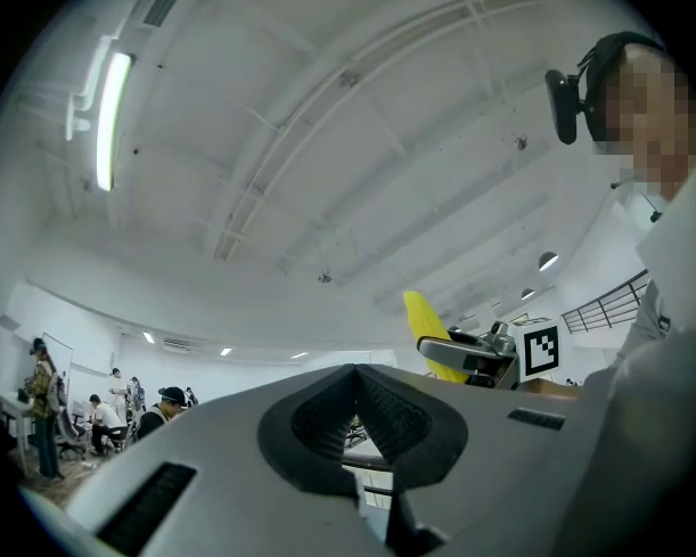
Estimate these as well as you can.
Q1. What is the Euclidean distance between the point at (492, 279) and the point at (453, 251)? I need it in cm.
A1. 262.1 centimetres

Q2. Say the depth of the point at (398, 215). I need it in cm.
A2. 273.9 centimetres

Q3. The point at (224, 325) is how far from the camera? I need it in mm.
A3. 2037 millimetres

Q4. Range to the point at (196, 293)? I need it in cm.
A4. 189.8 centimetres

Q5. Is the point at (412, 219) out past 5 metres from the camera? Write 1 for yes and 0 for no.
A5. 0

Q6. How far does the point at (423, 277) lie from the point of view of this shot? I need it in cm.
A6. 417.0 centimetres

